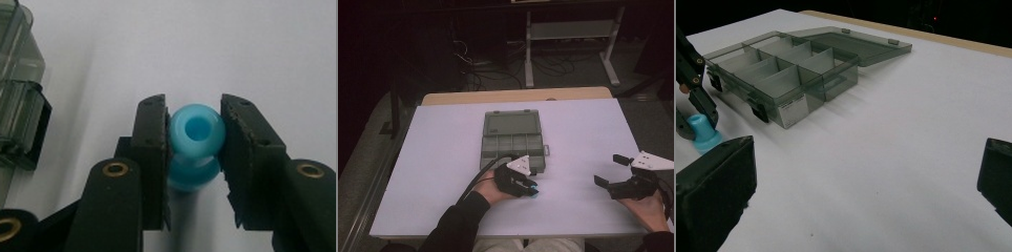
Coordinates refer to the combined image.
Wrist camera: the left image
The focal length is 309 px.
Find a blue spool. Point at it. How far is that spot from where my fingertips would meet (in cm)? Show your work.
Where the fingertips would meet: at (194, 119), depth ≈ 11.2 cm
Blue spool: at (194, 144), depth ≈ 8.0 cm
Ahead = object depth - fingertip depth = 8.0 - 11.2 = -3.2 cm
Right of the fingertips ≈ -0.3 cm
Down from the fingertips ≈ 0.5 cm
Straight-line distance = sqrt(ahead^2 + right^2 + down^2) = sqrt((-3.2)^2 + (-0.3)^2 + 0.5^2) = 3.3 cm
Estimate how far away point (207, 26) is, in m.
0.160
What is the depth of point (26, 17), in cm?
10.9
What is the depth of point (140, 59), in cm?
14.8
